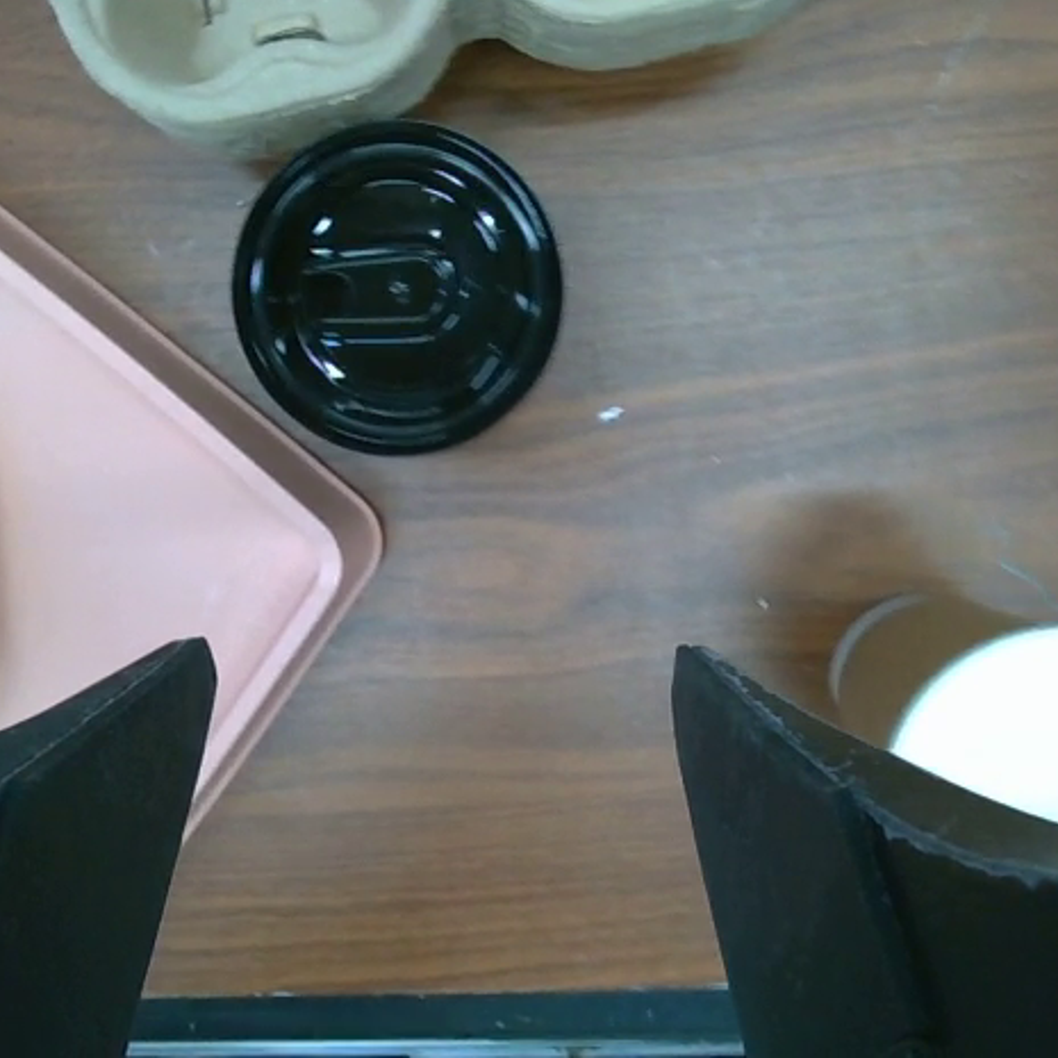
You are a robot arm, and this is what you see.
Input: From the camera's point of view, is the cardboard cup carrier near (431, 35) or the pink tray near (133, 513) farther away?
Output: The pink tray
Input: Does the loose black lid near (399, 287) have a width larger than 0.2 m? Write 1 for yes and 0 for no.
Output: 0
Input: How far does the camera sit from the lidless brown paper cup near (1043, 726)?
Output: 0.232 m
